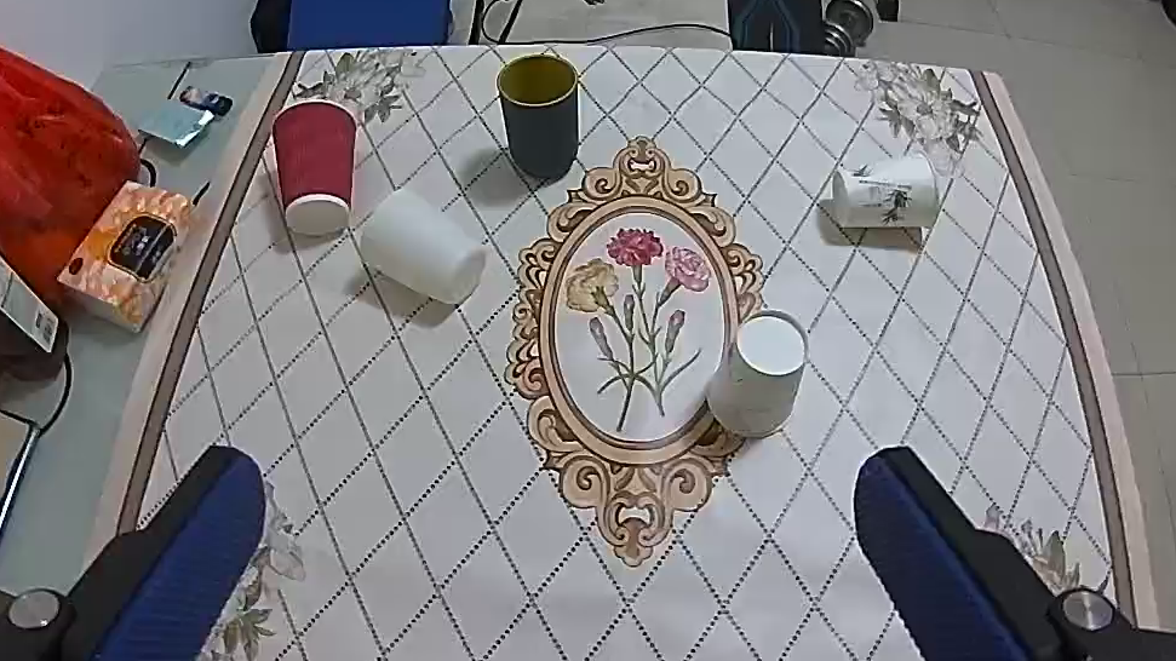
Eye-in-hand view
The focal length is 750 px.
Question: Spin the picture half a turn in its own plane. Which side of the dark green cup seen at x=538, y=87 is the white cup seen at x=753, y=394 on then, left or right?
[1] right
[2] left
Answer: [2]

Question: A tool is carried from the dark green cup seen at x=538, y=87 straight over to the white cup seen at x=753, y=394. Does it head right or left in the picture?
[1] left
[2] right
Answer: [2]

Question: Where, left or right, would the red bag seen at x=19, y=153 be in a top-bottom flipped copy of the picture?
[1] left
[2] right
Answer: [1]

